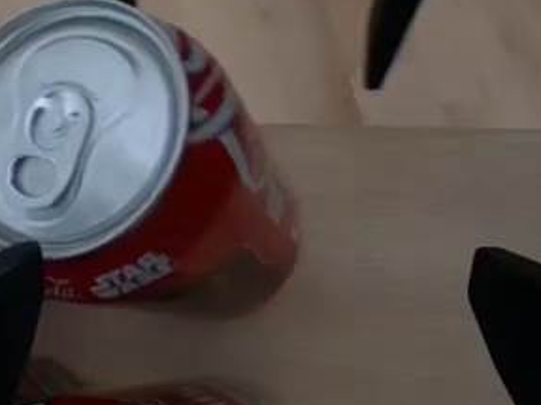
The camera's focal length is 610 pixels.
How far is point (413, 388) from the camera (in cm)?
19.7
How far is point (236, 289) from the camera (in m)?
0.17
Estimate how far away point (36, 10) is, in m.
0.13
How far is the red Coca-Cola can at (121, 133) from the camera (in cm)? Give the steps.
Actual size ≈ 5.8 cm
Endpoints: (108, 302), (132, 7)
Size in pixels = sqrt((132 - 108)^2 + (302 - 7)^2) = 296 px
Distance from the camera = focal length * actual size / size in pixels = 610 * 5.8 / 296 = 12.0 cm
